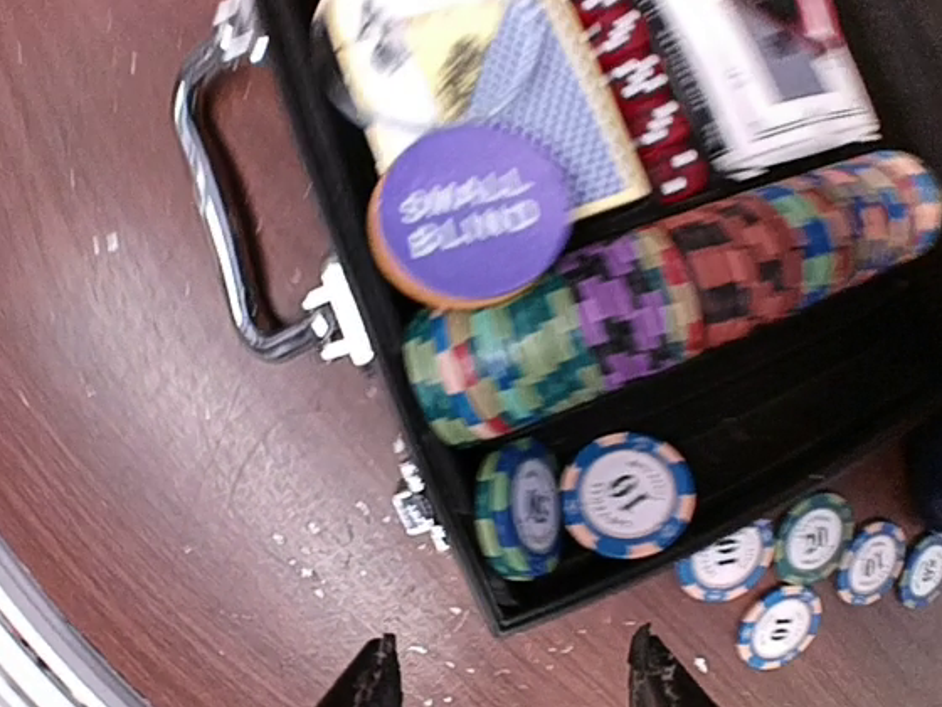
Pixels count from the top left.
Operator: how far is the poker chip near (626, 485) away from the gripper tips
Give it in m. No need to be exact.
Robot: 0.09
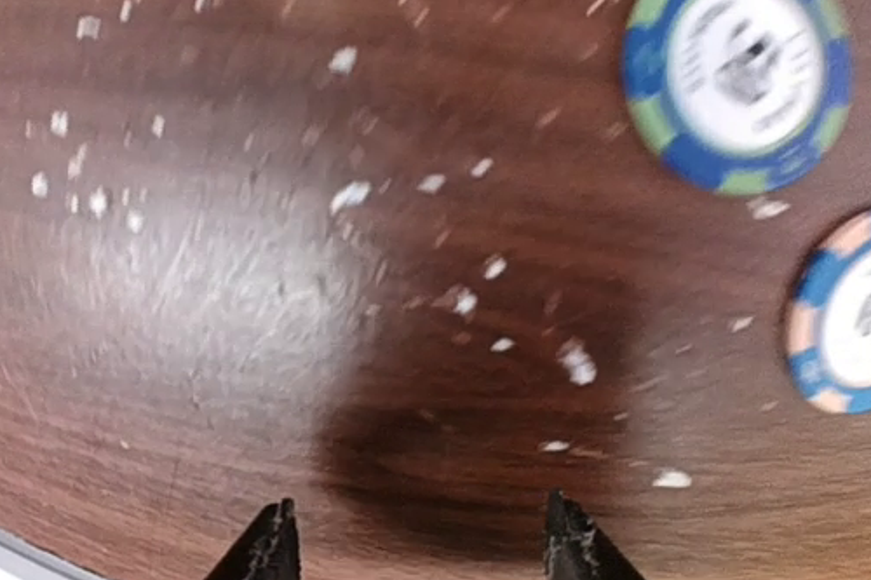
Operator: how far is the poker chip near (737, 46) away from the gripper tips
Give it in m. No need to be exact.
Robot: 0.10
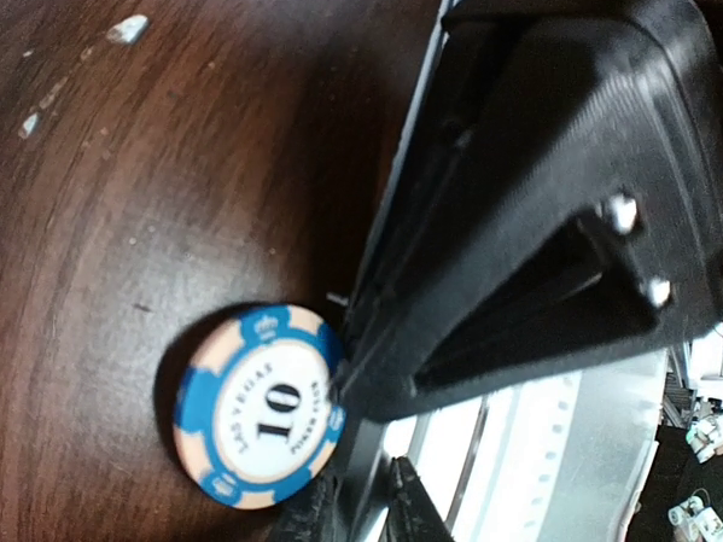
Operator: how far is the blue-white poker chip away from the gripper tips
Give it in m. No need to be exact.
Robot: 0.04
